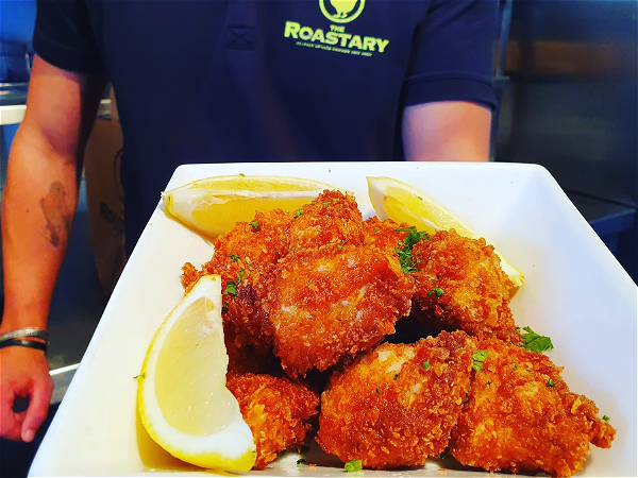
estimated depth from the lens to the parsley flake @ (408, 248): 0.330 m.
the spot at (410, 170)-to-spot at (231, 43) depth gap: 0.123 m.
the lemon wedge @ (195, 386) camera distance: 0.247 m.
